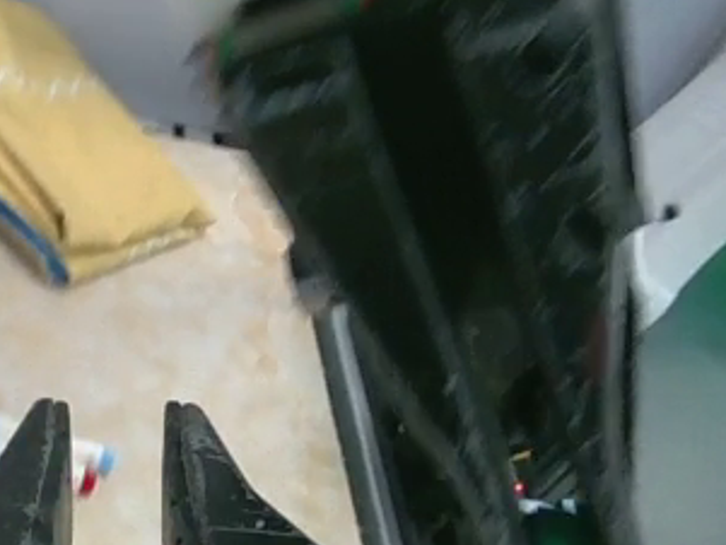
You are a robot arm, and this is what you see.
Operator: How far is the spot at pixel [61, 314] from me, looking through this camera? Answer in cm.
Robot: Around 54.4 cm.
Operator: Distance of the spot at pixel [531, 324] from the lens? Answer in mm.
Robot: Around 191 mm.
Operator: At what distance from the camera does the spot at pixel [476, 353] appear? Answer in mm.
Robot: Around 196 mm.
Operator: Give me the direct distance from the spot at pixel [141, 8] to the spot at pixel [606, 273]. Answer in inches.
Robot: Around 23.2 in.
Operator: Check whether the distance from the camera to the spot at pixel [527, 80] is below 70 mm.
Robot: No.
